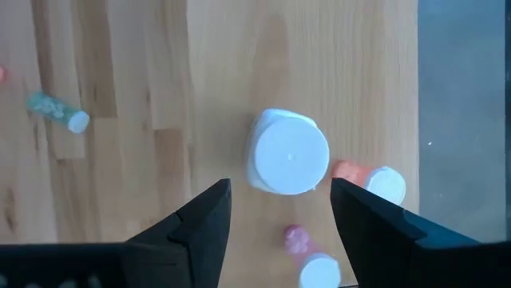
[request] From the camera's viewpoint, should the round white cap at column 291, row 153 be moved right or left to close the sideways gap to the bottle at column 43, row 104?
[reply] left
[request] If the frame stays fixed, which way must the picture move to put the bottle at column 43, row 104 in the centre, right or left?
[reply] right
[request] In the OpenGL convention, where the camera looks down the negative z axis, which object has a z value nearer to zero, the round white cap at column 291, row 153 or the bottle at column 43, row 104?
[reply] the round white cap
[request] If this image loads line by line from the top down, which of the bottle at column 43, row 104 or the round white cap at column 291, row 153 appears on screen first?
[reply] the bottle
